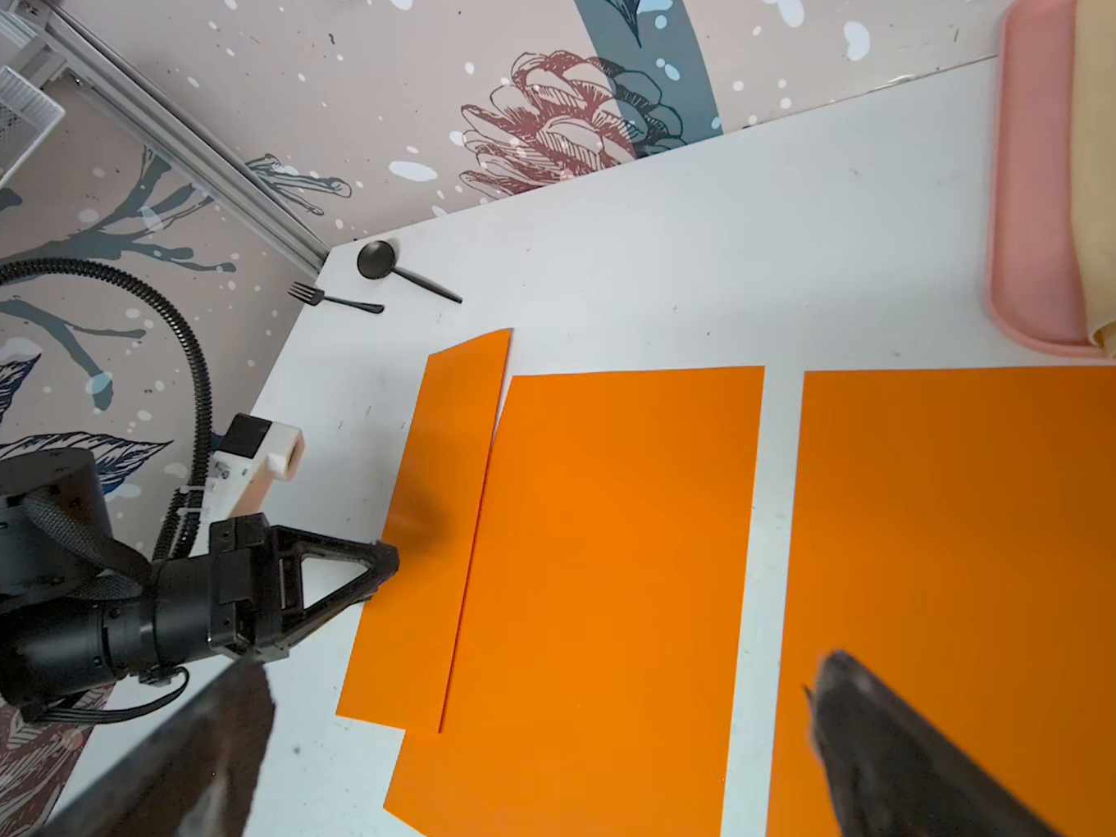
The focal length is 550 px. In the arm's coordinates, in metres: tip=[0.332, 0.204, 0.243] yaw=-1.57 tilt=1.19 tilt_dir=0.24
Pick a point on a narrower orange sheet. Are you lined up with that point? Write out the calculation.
Narrower orange sheet: at (394, 689)
Going straight down, the gripper lands at: (794, 774)
Offset right in the image ~ -0.257 m
Offset up in the image ~ 0.052 m
Image right, in the arm's axes = (cos(yaw), sin(yaw)) = (cos(-1.57), sin(-1.57)) = (0.001, -1.000)
Image up, in the arm's axes = (-sin(yaw), cos(yaw)) = (1.000, 0.001)
Move = offset right * image right + offset up * image up = -0.257 * (0.001, -1.000) + 0.052 * (1.000, 0.001) = (0.052, 0.257) m
Goal = tip + move = (0.332, 0.204) + (0.052, 0.257) = (0.384, 0.461) m
Distance to move = sqrt(0.052**2 + 0.257**2) = 0.262 m
Lined up (within 0.02 m)? 0.262 >= 0.02, so no
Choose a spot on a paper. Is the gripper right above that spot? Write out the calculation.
Paper: at (574, 760)
Going straight down, the gripper lands at: (794, 774)
Offset right in the image ~ -0.114 m
Offset up in the image ~ 0.009 m
Image right, in the arm's axes = (cos(yaw), sin(yaw)) = (cos(-1.57), sin(-1.57)) = (0.001, -1.000)
Image up, in the arm's axes = (-sin(yaw), cos(yaw)) = (1.000, 0.001)
Move = offset right * image right + offset up * image up = -0.114 * (0.001, -1.000) + 0.009 * (1.000, 0.001) = (0.009, 0.114) m
Goal = tip + move = (0.332, 0.204) + (0.009, 0.114) = (0.341, 0.318) m
Distance to move = sqrt(0.009**2 + 0.114**2) = 0.114 m
Lined up (within 0.02 m)? 0.114 >= 0.02, so no
